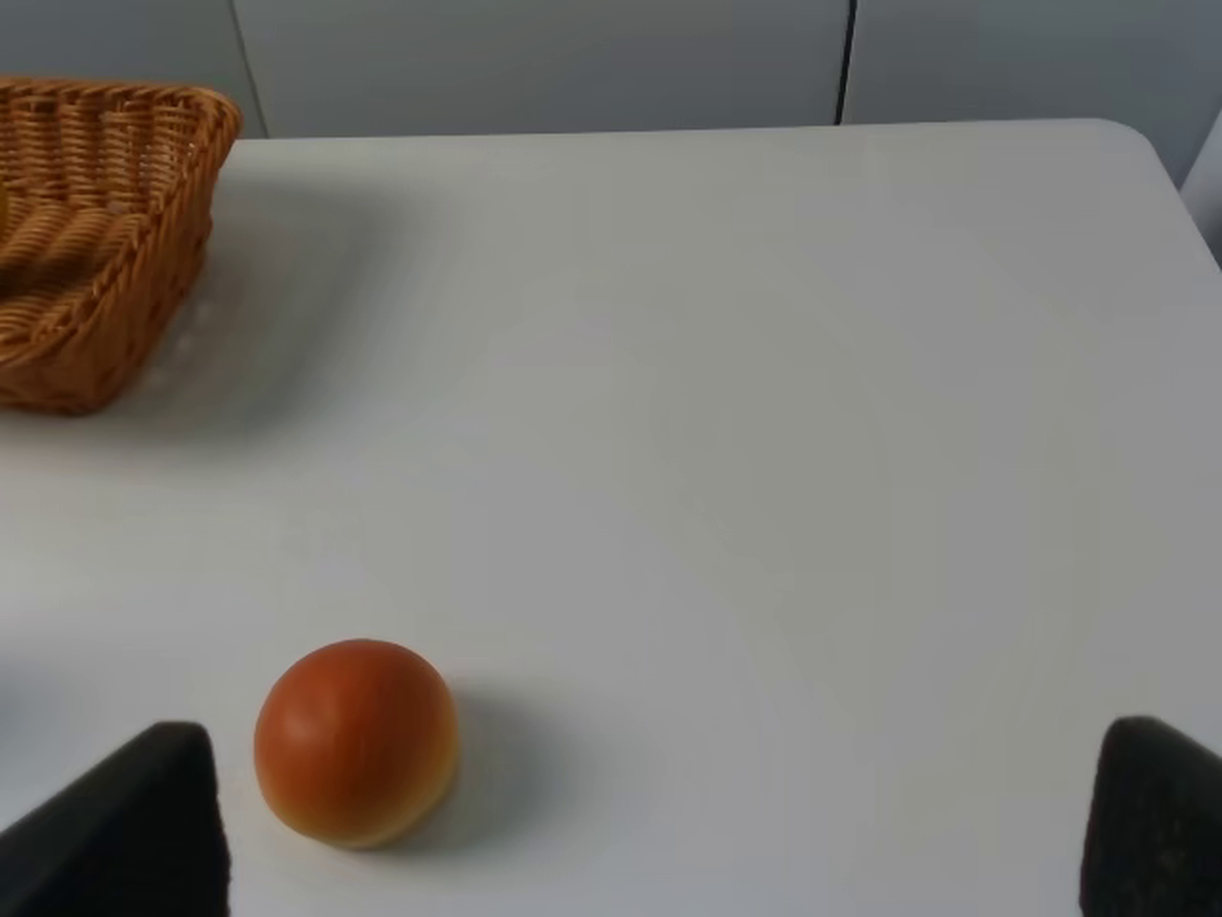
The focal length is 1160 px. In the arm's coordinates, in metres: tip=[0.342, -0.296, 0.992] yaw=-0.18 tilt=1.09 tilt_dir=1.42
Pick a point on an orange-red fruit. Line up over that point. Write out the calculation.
Orange-red fruit: pixel (358, 726)
Where the gripper would land: below the image
Offset right in the image: about -0.082 m
Offset up in the image: about 0.112 m
Image right, in the arm's axes = (cos(yaw), sin(yaw)) = (cos(-0.18), sin(-0.18)) = (0.984, -0.179)
Image up, in the arm's axes = (-sin(yaw), cos(yaw)) = (0.179, 0.984)
Move = offset right * image right + offset up * image up = -0.082 * (0.984, -0.179) + 0.112 * (0.179, 0.984) = (-0.061, 0.125) m
Goal = tip + move = (0.342, -0.296) + (-0.061, 0.125) = (0.281, -0.171) m
Distance to move = sqrt((-0.061)^2 + 0.125^2) = 0.139 m
Lined up before the move (within 0.02 m)? 0.139 >= 0.02, so no
